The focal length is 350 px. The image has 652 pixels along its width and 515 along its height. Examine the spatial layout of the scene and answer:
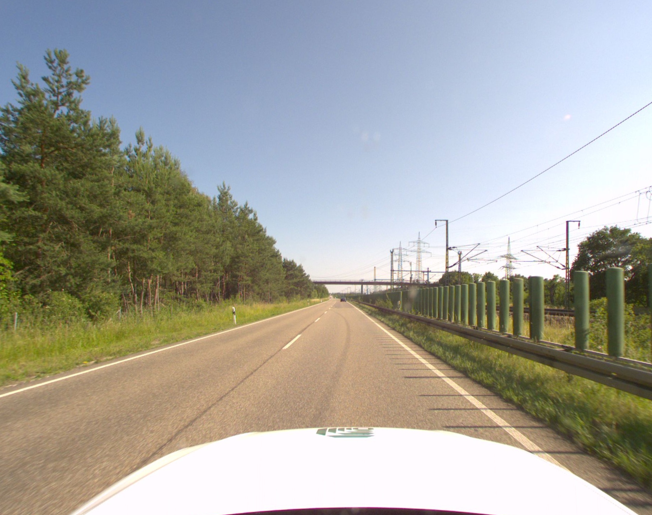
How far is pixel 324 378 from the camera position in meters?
6.36

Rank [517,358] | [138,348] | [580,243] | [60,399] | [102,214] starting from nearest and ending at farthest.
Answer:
[60,399] → [517,358] → [138,348] → [102,214] → [580,243]

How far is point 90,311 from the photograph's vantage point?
558 inches

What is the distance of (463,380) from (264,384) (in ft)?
11.7

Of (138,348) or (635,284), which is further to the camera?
(635,284)

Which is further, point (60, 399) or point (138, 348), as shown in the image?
point (138, 348)

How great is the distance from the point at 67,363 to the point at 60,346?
174 cm

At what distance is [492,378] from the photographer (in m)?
5.69

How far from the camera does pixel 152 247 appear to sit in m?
20.2

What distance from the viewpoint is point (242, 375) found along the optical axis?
6.82m

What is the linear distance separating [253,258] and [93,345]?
104ft

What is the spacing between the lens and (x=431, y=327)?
45.8ft

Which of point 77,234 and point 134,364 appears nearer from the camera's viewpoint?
point 134,364

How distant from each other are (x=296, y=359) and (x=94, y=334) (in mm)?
7580

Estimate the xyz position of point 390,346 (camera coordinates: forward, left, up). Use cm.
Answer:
(1055, -200, -273)

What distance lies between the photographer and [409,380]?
6.10 metres

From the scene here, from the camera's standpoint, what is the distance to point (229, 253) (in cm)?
3410

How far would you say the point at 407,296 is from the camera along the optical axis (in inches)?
780

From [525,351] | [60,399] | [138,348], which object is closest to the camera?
[60,399]

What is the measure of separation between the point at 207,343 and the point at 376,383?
797 centimetres

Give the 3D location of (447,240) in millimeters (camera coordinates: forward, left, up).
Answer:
(42892, -14982, 1940)

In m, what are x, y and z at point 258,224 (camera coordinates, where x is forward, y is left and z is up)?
(53.19, 9.81, 4.53)

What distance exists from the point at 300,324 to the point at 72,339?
11.4 metres
